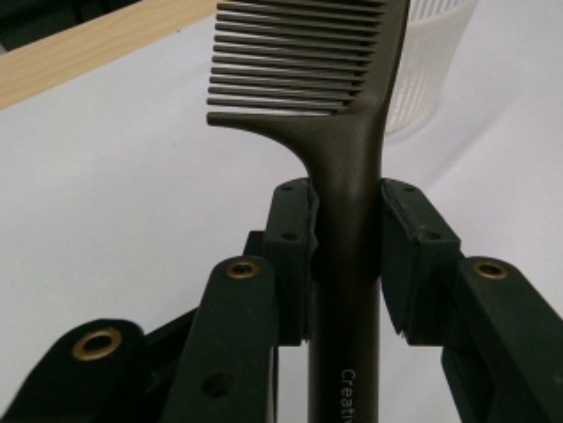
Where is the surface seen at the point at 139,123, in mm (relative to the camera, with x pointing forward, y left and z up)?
(286, 101, 63)

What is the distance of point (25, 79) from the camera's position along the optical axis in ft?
1.13

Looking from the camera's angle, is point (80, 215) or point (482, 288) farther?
point (80, 215)

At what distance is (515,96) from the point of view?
30.4cm

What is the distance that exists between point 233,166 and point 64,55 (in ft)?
0.71

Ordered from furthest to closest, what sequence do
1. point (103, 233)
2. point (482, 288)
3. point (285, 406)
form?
1. point (103, 233)
2. point (285, 406)
3. point (482, 288)

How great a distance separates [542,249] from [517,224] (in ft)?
0.07

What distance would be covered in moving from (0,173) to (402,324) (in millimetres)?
276

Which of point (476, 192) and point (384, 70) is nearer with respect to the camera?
point (384, 70)

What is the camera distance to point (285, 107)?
0.330ft

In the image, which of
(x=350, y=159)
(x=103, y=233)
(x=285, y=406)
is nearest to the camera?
(x=350, y=159)

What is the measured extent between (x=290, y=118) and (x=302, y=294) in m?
0.04

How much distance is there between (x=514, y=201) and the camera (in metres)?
0.25

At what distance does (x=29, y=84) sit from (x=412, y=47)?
12.29 inches

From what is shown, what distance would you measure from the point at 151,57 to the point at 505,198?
0.966 ft

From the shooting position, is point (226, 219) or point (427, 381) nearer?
point (427, 381)

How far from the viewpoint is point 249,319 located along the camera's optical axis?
0.06 meters

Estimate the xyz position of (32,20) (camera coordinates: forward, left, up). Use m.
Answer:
(1.440, 0.870, 0.673)

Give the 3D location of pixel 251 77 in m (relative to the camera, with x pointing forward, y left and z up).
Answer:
(0.099, 0.007, 0.034)

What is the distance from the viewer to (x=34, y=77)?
0.34 m

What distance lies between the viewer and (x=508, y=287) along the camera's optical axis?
64mm

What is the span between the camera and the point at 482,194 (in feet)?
0.82

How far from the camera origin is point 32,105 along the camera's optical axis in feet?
0.97
